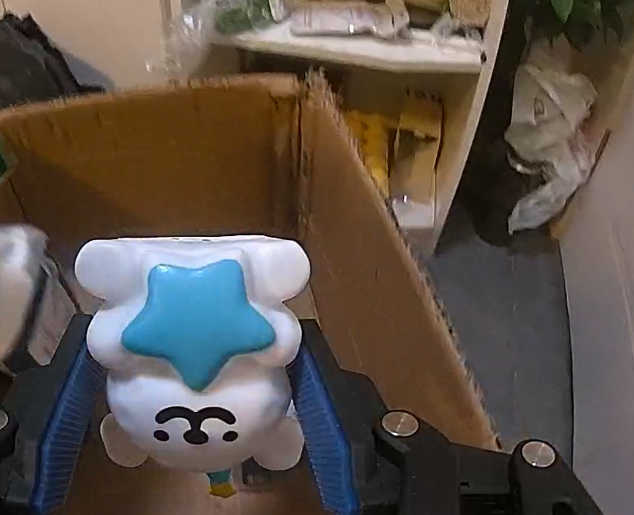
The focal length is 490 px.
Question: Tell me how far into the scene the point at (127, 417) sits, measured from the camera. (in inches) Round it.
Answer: 4

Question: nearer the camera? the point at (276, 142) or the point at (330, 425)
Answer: point at (330, 425)

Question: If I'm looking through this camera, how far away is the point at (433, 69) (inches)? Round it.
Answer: 27

